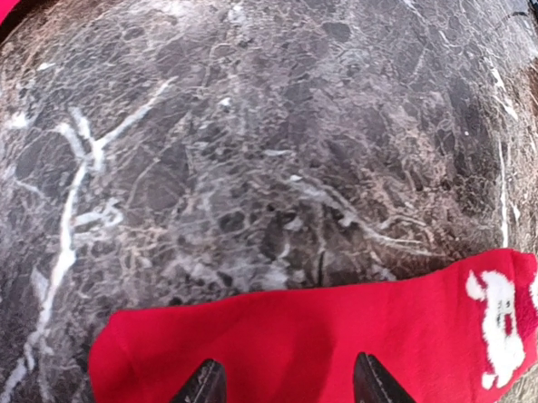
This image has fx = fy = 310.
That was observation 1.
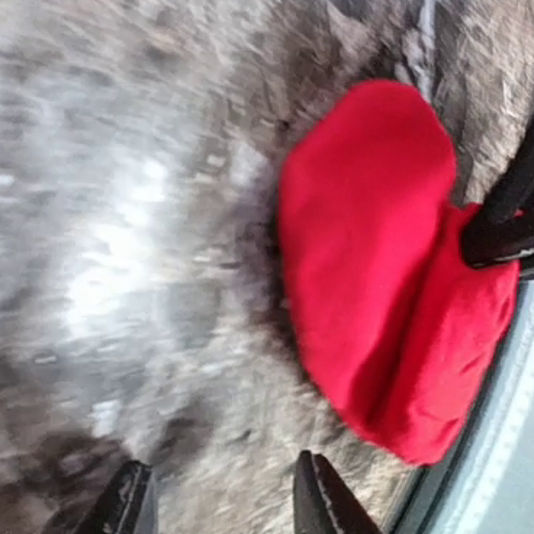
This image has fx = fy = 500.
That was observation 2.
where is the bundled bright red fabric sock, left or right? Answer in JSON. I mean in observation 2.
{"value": "right"}
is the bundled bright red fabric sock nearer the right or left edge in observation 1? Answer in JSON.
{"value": "right"}
